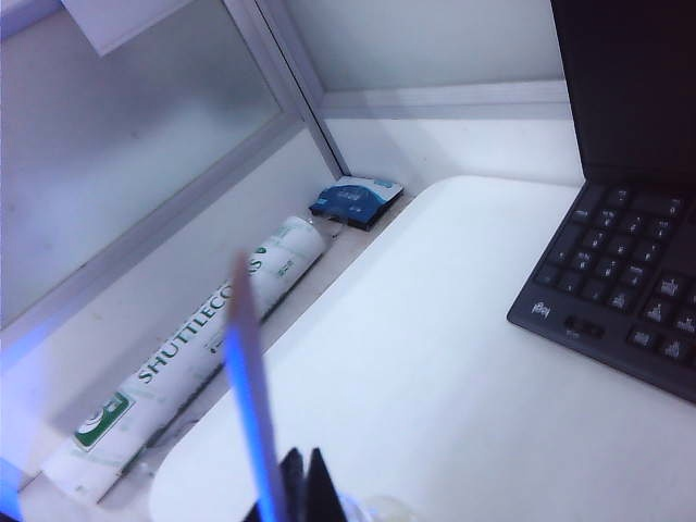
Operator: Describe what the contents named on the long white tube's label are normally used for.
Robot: They are hit back and forth with rackets in badminton.
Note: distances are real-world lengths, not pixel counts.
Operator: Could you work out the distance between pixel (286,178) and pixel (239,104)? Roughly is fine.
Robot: 118 millimetres
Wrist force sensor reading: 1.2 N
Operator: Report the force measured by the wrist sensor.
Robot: The wrist force sensor reads 1.2 N.
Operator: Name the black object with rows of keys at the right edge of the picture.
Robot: A keyboard
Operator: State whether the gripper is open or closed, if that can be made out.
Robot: Can't tell from this view
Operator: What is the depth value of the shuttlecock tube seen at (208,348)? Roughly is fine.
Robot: 564 millimetres
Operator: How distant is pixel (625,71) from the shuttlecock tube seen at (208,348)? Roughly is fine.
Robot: 474 millimetres
